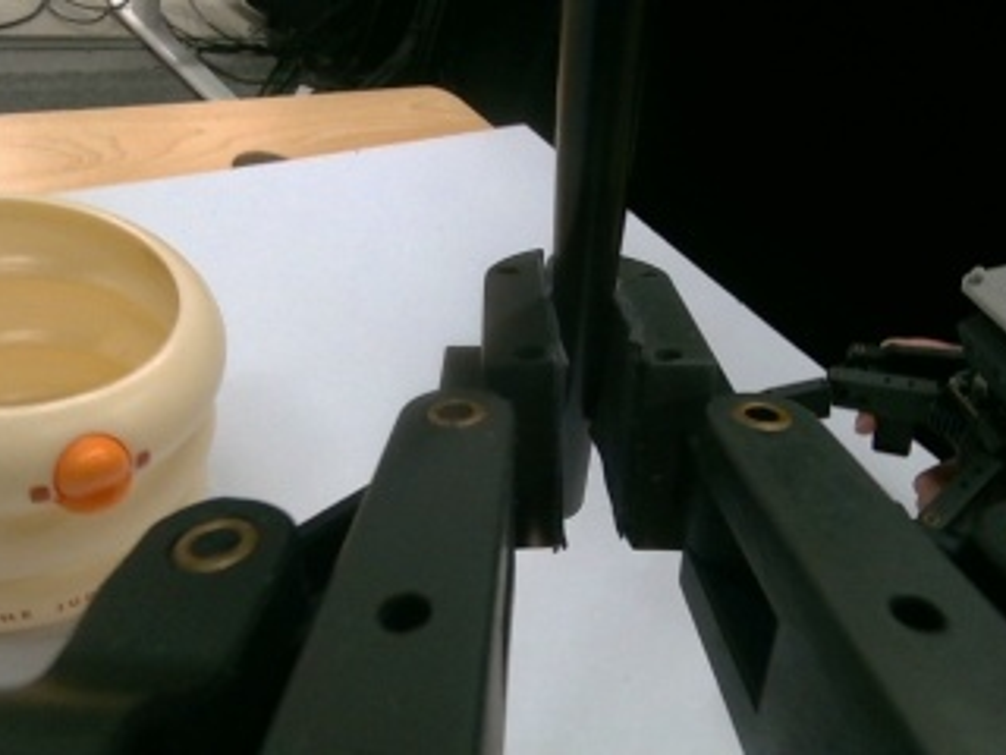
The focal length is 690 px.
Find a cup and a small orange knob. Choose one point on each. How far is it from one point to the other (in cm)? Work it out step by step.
Cup: pixel (48, 335), depth: about 22.7 cm
Small orange knob: pixel (92, 467), depth: about 16.1 cm
Difference in the image plane: about 6.8 cm
Depth difference = 22.7 - 16.1 = 6.6 cm
Total distance = sqrt(difference in the image plane^2 + depth difference^2) = sqrt(6.8^2 + 6.6^2) = 9.5 cm
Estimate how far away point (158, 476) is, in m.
0.196
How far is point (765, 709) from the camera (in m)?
0.067
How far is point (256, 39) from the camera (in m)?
1.924
